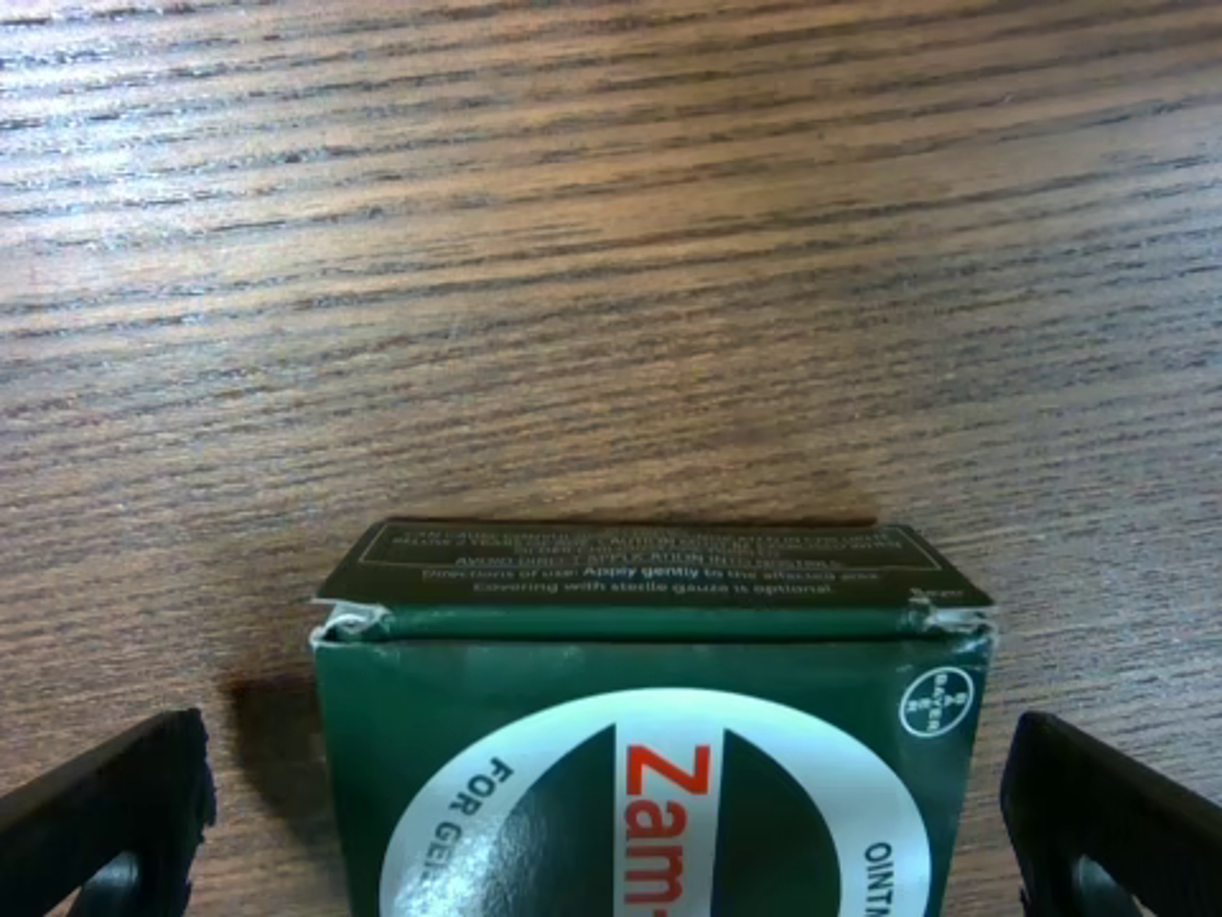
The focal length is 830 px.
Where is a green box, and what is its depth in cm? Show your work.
Position in the image: (653, 709)
Edges: (324, 718), (976, 718)
Span in the image = 976 − 324 = 652 px
Physical span ≈ 6.0 cm
Distance = focal length × physical span / span in the image = 830 × 6.0 / 652 = 7.6 cm
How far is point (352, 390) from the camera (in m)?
0.092
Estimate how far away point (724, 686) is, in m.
0.074
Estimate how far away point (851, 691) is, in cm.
7.4
